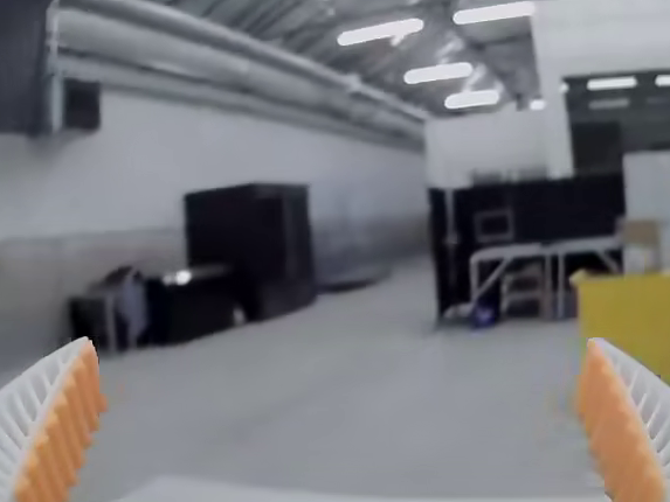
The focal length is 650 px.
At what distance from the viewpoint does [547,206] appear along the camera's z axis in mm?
4458

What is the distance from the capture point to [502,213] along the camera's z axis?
15.037ft

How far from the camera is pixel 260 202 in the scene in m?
4.283

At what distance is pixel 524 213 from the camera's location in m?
4.521

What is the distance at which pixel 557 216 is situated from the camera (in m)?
4.432

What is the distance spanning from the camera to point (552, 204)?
4.448 metres

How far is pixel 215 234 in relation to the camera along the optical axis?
434.7cm

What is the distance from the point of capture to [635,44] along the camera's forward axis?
5.000m

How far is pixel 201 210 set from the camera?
429.1cm
